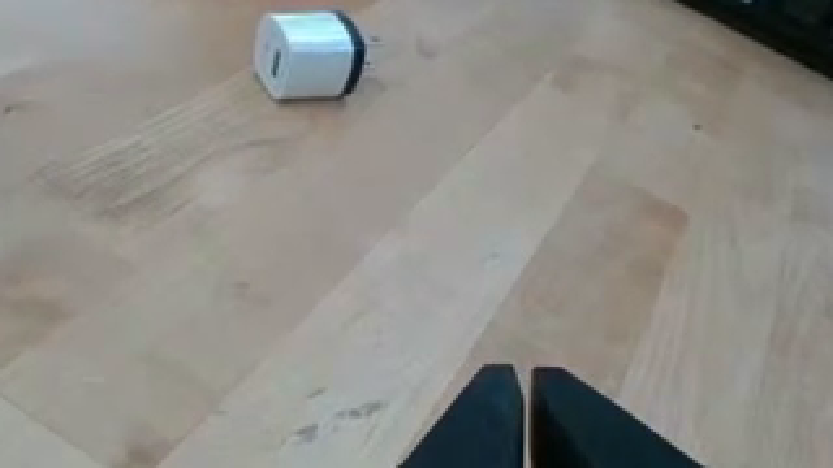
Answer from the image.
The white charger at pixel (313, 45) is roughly 44 millimetres across.
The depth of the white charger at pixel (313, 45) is 322 millimetres.
